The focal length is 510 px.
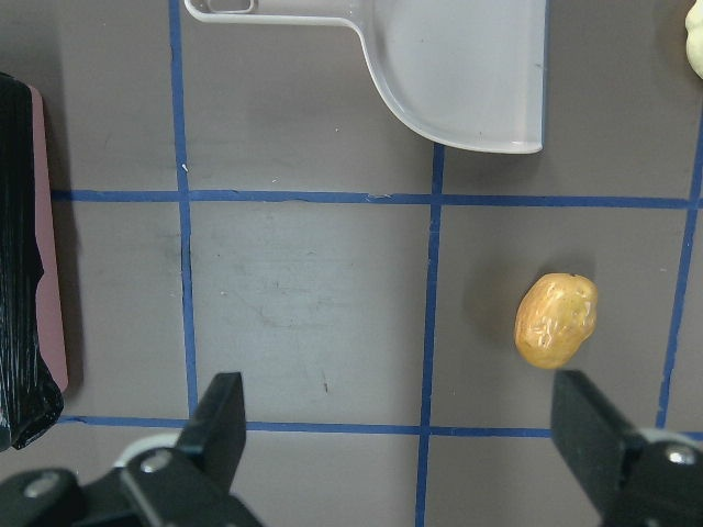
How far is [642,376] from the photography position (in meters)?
0.508

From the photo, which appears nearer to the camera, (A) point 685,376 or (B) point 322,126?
(B) point 322,126

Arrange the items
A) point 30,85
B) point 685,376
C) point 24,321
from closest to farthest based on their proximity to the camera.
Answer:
point 24,321 → point 30,85 → point 685,376

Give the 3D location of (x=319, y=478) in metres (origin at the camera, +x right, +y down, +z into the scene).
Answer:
(-0.044, 0.228, 0.539)

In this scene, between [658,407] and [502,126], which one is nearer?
[502,126]

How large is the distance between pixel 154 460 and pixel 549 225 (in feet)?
1.472

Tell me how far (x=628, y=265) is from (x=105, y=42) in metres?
0.524

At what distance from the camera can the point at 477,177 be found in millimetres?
476

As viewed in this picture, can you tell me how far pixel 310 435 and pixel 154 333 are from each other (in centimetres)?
18.9

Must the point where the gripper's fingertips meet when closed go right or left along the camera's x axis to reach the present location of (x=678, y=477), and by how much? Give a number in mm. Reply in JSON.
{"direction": "right", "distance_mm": 44}

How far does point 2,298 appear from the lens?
40.1 centimetres

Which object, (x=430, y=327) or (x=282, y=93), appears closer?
(x=282, y=93)

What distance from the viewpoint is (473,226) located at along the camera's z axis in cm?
48.5

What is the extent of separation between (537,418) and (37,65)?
22.98 inches

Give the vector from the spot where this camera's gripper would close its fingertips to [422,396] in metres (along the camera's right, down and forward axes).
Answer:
(0.051, 0.098, 0.359)

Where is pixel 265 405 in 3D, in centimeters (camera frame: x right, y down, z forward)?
(-9.7, 14.7, 52.4)

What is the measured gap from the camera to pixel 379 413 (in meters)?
0.523

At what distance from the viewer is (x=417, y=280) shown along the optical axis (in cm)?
49.6

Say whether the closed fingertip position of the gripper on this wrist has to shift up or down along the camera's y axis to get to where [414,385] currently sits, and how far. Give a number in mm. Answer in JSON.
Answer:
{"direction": "down", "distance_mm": 86}

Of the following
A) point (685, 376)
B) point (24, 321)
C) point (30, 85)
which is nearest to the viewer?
point (24, 321)

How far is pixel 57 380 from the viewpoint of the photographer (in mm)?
490

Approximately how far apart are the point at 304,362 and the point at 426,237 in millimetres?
174

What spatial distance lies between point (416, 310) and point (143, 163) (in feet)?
0.965

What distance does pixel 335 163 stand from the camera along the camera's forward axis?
0.476 meters

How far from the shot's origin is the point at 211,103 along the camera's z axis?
1.538 feet

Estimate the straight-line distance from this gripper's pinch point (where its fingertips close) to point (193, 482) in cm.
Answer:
8.2

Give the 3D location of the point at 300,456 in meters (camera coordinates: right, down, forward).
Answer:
(-0.063, 0.203, 0.535)
